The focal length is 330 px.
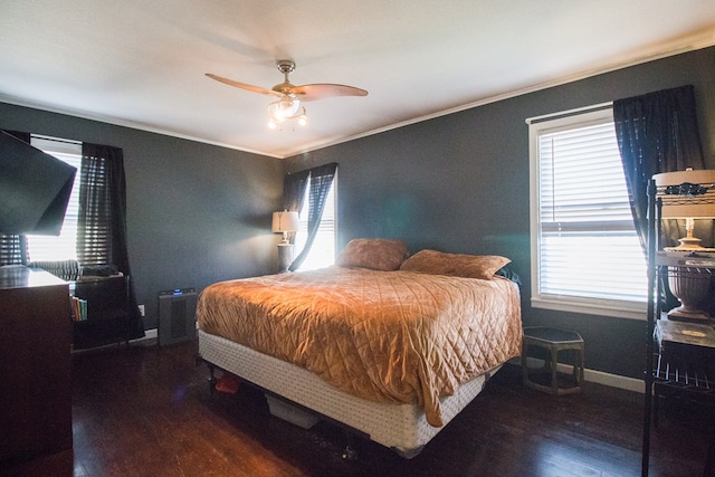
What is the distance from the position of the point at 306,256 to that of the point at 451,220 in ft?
7.56

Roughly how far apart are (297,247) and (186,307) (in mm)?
1768

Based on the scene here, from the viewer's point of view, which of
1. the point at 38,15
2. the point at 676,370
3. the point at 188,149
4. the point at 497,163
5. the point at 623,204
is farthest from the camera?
the point at 188,149

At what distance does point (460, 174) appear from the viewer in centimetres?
345

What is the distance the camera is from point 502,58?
98.0 inches

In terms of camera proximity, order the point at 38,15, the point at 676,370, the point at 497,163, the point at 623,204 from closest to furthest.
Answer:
1. the point at 676,370
2. the point at 38,15
3. the point at 623,204
4. the point at 497,163

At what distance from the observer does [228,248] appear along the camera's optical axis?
4.75 meters

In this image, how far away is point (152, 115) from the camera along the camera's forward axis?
11.9 feet

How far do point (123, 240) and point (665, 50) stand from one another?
522cm

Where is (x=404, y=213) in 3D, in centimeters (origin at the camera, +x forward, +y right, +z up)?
(391, 56, 29)

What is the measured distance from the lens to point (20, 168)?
210 centimetres

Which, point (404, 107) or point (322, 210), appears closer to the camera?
point (404, 107)

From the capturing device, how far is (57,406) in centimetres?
188

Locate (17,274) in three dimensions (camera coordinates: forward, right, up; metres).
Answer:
(2.36, -2.42, -0.25)

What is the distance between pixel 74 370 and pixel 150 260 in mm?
1355

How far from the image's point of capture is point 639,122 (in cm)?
244

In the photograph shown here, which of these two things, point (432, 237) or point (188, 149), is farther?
point (188, 149)

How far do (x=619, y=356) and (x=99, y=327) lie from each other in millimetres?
4884

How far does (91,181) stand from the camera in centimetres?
359

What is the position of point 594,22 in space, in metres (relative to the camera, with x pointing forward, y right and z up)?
(2.09, 1.49, 1.35)

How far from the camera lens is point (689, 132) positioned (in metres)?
2.26

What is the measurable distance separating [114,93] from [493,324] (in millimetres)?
3788

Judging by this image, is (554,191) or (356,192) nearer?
(554,191)
